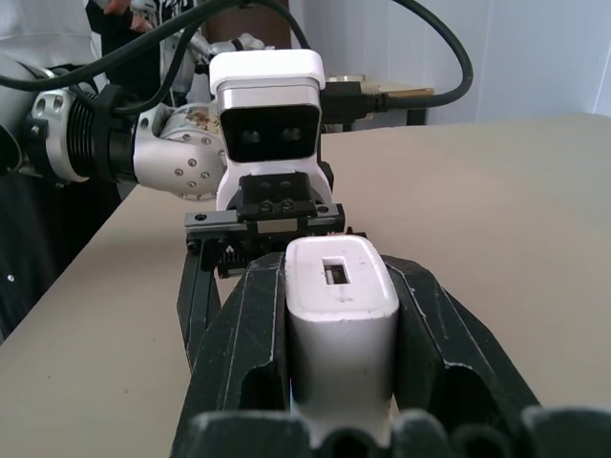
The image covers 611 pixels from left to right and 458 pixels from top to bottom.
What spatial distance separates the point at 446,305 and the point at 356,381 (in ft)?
0.074

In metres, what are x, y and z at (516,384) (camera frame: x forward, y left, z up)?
(0.058, -0.033, -0.024)

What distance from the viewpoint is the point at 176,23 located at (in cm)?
16.8

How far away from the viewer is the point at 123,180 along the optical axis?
0.858ft

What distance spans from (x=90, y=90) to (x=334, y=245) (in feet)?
0.768

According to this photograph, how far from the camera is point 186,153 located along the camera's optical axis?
24.8 cm

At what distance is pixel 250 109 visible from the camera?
145mm

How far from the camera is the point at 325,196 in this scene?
0.643 ft

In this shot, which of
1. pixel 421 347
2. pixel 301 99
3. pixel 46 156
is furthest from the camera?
pixel 46 156

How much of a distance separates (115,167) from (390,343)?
23.6cm

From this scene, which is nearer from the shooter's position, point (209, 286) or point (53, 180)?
point (209, 286)

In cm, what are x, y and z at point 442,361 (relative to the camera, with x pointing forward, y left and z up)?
(5.8, -2.2, -2.1)

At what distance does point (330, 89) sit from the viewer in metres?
0.177

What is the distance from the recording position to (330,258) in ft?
0.273

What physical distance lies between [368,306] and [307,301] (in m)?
0.011

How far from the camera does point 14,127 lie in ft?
0.780

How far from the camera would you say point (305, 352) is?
2.77 inches

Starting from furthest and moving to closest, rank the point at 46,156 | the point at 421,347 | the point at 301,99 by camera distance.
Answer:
1. the point at 46,156
2. the point at 301,99
3. the point at 421,347

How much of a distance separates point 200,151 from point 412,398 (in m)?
0.219

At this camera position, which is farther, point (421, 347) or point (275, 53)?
point (275, 53)

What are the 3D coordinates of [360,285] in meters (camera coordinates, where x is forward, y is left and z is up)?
(0.074, -0.012, -0.011)

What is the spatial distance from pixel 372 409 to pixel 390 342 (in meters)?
0.017

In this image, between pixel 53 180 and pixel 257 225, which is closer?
pixel 257 225
